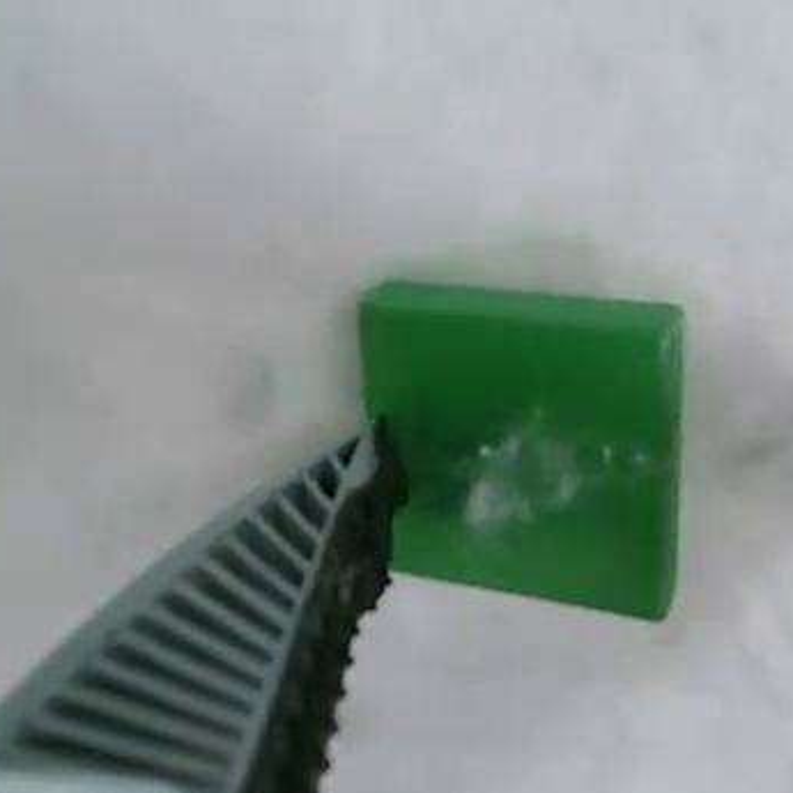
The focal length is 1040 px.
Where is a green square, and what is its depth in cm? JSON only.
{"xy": [522, 449], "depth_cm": 11.6}
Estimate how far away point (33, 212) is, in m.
0.118
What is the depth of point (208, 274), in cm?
12.0
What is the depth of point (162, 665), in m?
0.087
